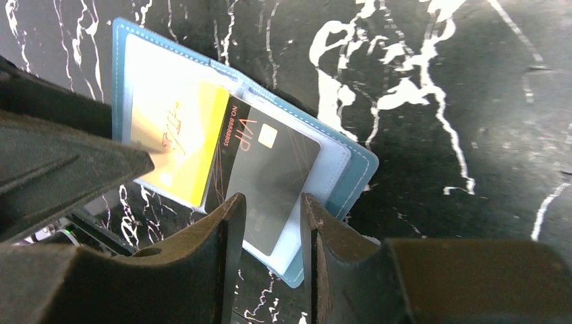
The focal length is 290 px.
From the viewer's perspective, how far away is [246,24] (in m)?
0.143

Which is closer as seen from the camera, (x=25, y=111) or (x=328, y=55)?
(x=328, y=55)

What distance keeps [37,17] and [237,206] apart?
0.263 m

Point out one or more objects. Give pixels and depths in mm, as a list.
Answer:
- glossy gold card (182, 135): 168 mm

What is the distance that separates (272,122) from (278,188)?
0.036 metres

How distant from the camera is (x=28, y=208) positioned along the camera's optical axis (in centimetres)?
13.8

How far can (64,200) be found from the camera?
0.145 metres

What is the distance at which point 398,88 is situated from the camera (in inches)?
4.58

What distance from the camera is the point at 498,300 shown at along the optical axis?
0.030m

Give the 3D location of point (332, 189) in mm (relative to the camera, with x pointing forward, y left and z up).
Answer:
(140, -22, -12)

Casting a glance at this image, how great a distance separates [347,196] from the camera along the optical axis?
0.140 m

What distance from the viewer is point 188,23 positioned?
16.1 centimetres

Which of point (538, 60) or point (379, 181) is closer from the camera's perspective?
point (538, 60)

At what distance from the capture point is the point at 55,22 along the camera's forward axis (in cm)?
23.3

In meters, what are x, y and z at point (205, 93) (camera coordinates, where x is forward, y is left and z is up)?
(0.153, 0.043, 0.037)

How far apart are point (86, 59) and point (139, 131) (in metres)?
0.103

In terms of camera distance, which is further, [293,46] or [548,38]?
[293,46]

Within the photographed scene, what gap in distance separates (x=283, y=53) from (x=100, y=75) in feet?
0.550
